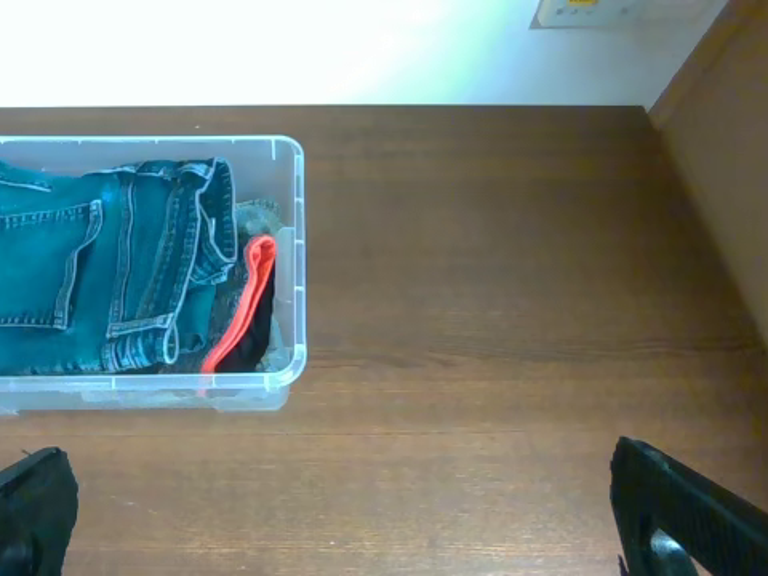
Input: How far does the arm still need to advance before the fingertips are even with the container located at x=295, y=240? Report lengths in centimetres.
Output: 38.9 centimetres
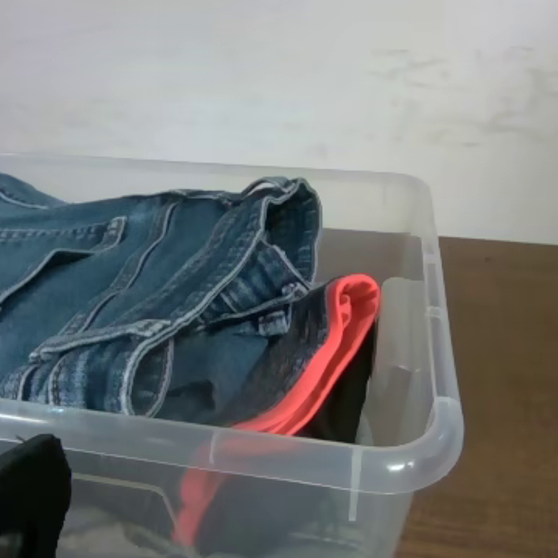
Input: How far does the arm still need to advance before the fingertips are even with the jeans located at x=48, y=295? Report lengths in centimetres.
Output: 16.2 centimetres
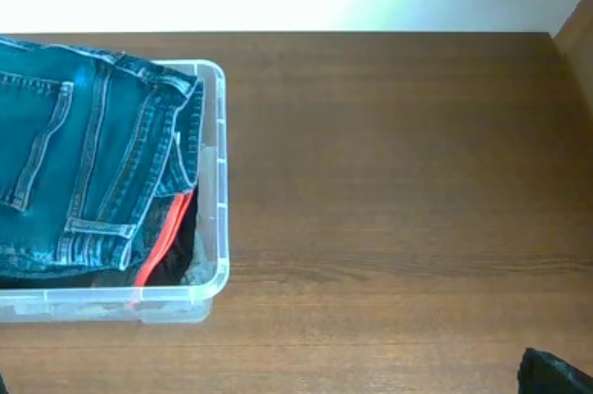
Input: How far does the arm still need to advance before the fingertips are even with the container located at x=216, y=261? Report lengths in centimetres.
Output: 30.8 centimetres
